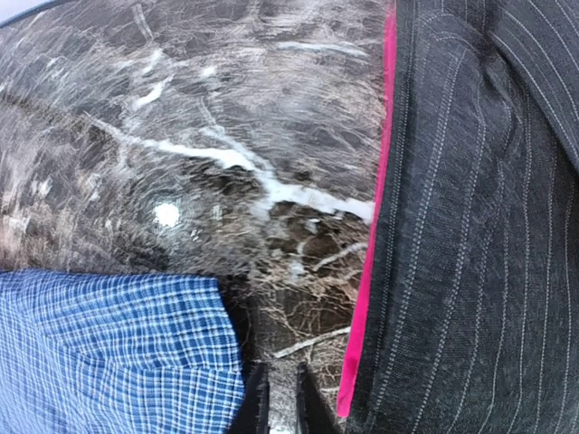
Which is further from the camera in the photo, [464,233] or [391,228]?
[391,228]

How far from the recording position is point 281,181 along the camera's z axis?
0.146m

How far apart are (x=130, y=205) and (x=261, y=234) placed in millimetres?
79

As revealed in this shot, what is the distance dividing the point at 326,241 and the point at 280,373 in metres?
0.070

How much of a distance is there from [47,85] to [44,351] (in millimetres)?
200

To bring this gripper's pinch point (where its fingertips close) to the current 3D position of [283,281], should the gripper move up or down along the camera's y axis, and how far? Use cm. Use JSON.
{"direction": "up", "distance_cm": 2.2}

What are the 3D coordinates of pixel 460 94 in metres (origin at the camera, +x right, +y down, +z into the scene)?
(0.050, -0.035, 0.073)

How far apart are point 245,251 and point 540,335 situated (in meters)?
0.128

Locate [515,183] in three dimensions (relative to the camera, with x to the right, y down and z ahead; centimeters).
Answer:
(6.8, -1.0, 7.2)

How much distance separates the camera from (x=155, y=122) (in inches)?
6.35

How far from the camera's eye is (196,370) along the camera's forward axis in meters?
0.135

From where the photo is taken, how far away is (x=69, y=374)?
0.460ft

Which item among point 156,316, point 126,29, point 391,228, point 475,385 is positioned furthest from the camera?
point 126,29

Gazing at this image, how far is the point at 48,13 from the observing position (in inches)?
7.76

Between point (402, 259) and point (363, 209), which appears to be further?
point (363, 209)

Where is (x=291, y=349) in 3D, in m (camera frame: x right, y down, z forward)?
(0.005, 0.064, 0.141)

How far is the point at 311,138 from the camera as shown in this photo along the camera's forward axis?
145mm

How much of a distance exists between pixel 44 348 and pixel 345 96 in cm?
23.0

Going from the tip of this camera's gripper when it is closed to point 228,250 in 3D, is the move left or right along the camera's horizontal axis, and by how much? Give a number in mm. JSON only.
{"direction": "left", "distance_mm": 26}

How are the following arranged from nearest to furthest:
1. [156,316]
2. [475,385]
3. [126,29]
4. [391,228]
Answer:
[475,385], [391,228], [156,316], [126,29]

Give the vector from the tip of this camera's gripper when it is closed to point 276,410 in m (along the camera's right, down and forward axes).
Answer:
(-0.003, 0.049, 0.047)

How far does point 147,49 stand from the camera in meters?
0.166

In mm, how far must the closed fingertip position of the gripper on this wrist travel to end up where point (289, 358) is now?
51

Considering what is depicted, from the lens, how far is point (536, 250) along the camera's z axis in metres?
0.072

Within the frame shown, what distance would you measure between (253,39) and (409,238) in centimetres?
14.1

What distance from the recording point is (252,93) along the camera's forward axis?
15.1 centimetres

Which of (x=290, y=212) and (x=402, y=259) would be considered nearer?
(x=402, y=259)
